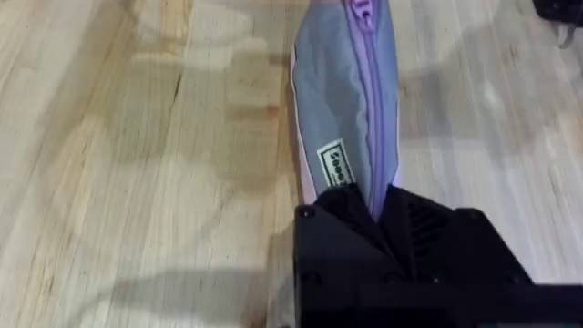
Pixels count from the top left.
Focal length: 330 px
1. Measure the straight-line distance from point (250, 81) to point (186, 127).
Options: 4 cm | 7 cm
7 cm
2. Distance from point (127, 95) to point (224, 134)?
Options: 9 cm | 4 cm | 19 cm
9 cm
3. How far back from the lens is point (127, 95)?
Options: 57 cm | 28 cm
28 cm
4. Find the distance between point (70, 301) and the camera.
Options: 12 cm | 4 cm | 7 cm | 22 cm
22 cm
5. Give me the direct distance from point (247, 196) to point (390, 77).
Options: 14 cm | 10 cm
14 cm
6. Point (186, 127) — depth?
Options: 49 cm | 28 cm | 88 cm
28 cm
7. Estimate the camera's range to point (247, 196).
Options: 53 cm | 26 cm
26 cm
